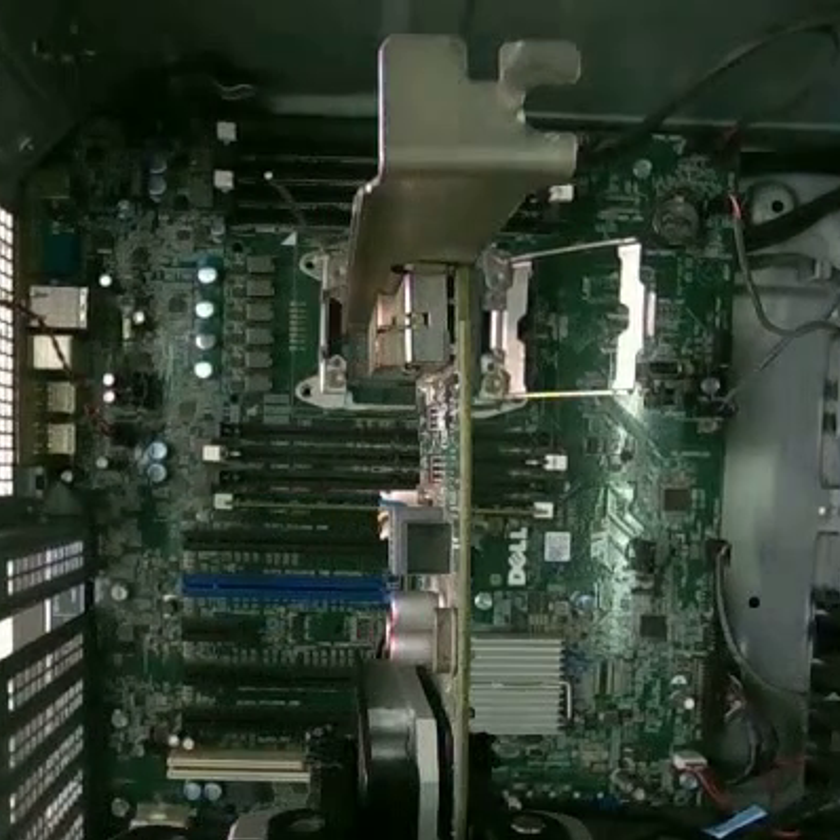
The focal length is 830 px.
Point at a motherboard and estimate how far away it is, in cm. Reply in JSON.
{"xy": [245, 501], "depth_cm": 36.5}
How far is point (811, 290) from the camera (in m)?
0.383
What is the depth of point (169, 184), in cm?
36.3
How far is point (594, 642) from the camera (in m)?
0.378
